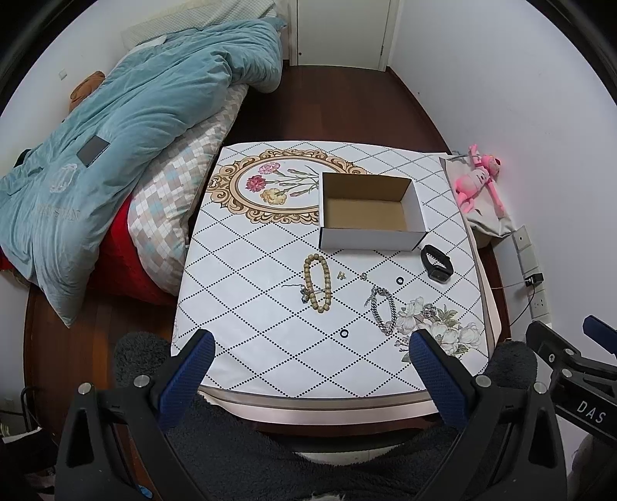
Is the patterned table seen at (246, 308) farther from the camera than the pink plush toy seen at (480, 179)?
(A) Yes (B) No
B
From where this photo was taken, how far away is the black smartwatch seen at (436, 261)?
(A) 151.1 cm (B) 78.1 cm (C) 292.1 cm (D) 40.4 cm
D
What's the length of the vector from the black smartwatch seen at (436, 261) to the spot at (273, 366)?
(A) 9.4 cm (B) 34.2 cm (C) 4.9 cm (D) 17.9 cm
B
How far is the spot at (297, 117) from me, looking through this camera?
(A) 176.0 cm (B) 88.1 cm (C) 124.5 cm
C
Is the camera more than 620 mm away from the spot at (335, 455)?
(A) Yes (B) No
B
